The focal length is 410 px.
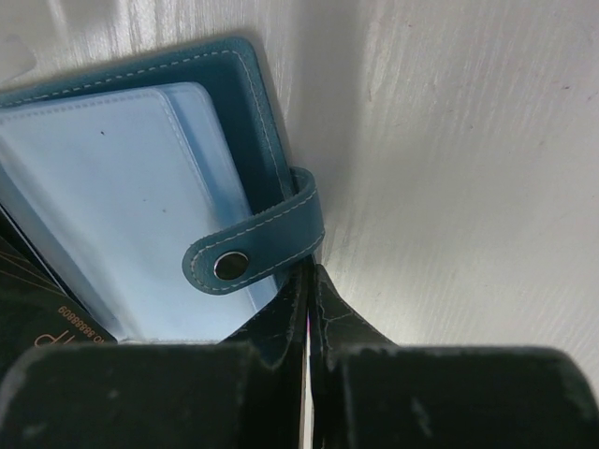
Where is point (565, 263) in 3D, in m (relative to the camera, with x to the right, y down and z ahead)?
(0.106, 0.015, 0.157)

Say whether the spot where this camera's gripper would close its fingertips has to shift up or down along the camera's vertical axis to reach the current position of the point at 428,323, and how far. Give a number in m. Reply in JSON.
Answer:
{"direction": "down", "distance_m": 0.026}

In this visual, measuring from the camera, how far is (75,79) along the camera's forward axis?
107 mm

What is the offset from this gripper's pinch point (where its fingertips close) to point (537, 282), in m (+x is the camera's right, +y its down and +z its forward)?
(0.095, 0.007, 0.013)

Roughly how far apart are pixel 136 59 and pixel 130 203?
4.0cm

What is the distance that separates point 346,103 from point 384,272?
2.74 inches

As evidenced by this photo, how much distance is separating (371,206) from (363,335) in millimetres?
64

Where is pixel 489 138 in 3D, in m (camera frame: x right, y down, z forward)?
(0.059, -0.027, 0.124)

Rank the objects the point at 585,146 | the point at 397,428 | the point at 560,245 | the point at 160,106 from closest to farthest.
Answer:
the point at 397,428 → the point at 160,106 → the point at 585,146 → the point at 560,245

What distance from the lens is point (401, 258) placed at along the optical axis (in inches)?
6.00

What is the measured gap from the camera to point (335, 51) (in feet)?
0.355

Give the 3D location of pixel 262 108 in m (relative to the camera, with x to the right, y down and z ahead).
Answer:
(-0.010, -0.031, 0.110)

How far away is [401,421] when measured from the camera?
1.18 inches

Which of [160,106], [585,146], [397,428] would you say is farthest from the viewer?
[585,146]

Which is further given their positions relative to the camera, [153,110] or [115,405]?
[153,110]

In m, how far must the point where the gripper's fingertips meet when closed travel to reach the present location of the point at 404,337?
0.064

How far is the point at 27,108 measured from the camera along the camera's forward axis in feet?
0.345

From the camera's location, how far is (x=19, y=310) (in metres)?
0.131

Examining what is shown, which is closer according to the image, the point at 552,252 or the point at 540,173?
the point at 540,173

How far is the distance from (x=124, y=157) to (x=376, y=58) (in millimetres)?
74

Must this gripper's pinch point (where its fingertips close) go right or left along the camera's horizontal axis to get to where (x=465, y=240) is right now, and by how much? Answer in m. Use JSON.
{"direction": "right", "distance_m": 0.059}

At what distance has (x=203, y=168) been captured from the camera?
0.370 feet

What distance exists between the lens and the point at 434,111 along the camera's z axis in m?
0.119

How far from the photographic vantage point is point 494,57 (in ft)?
0.360

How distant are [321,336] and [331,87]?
0.227ft

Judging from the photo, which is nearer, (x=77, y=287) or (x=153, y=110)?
(x=153, y=110)
